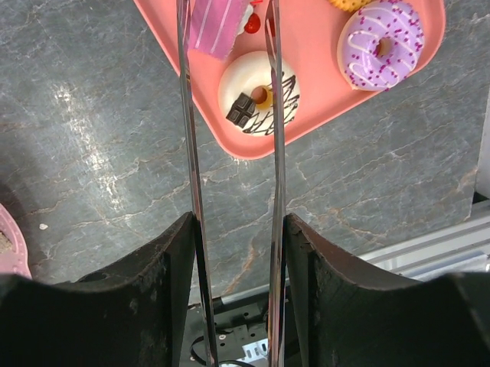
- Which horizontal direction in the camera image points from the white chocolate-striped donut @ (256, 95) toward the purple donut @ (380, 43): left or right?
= right
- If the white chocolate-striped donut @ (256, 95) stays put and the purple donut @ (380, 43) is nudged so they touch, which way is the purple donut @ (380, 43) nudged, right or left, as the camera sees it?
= left
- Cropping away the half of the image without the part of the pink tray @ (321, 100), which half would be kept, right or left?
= right
